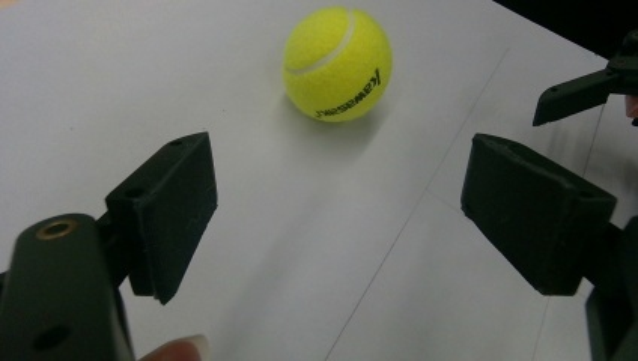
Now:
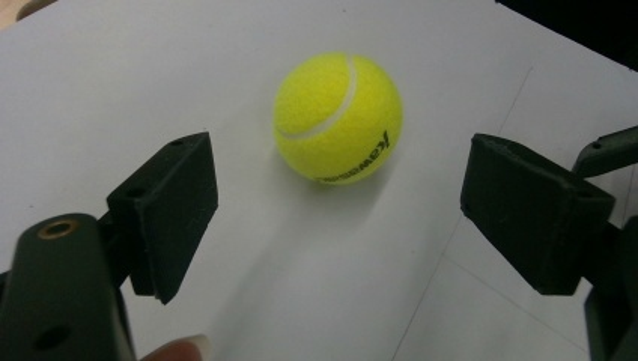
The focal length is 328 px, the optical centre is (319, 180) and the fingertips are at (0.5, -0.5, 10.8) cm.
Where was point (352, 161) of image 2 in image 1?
[349, 91]
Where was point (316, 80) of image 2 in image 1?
[321, 23]
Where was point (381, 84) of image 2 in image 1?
[374, 30]
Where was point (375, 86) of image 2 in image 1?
[369, 30]
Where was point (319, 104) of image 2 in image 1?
[323, 41]
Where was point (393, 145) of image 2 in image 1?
[384, 85]
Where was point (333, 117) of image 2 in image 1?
[334, 52]
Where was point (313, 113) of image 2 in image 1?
[318, 48]
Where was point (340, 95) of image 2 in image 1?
[340, 34]
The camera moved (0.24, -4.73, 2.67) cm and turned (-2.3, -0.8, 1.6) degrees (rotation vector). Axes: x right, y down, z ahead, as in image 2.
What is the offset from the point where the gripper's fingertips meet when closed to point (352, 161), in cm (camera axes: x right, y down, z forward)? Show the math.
In image 1: (349, 91)
Lens distortion: small
With the camera's turn undone = (349, 91) rotated by (2.3, 0.8, -1.6) degrees = (351, 76)
Disparity in y = 76 - 161 = -85 px
Pixels from centre = 76 - 180 = -104 px
Depth = (focal length * move down - pixels from centre * move ahead) / disparity = (328 * (-4.73) - (-104) * 2.67) / (-85) = (-1551.44 - (-277.68)) / (-85) = -1273.76 / (-85) = 15.0 cm
Right of the camera = (x - centre x) * depth / focal length = (352 - 319) * 15.0 / 328 = 1.5 cm
Down from the camera = (y - centre y) * depth / focal length = (161 - 180) * 15.0 / 328 = -0.9 cm
From the fingertips = (right, down, depth) - fingertips = (1.5, -0.9, 15.0) - (0.5, -0.5, 10.8) = (1.0, -0.4, 4.2) cm
Is that point where the fingertips would close? no
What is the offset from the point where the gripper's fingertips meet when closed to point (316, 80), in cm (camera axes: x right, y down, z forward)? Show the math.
In image 1: (321, 23)
Lens distortion: small
With the camera's turn undone = (321, 23) rotated by (2.3, 0.8, -1.6) degrees = (321, 6)
Disparity in y = 6 - 80 = -74 px
Pixels from centre = 6 - 180 = -174 px
Depth = (focal length * move down - pixels from centre * move ahead) / disparity = (328 * (-4.73) - (-174) * 2.67) / (-74) = (-1551.44 - (-464.58)) / (-74) = -1086.86 / (-74) = 14.7 cm
Right of the camera = (x - centre x) * depth / focal length = (316 - 319) * 14.7 / 328 = -0.1 cm
Down from the camera = (y - centre y) * depth / focal length = (80 - 180) * 14.7 / 328 = -4.5 cm
From the fingertips = (right, down, depth) - fingertips = (-0.1, -4.5, 14.7) - (0.5, -0.5, 10.8) = (-0.6, -4.0, 3.9) cm
Is that point where the fingertips would close? no
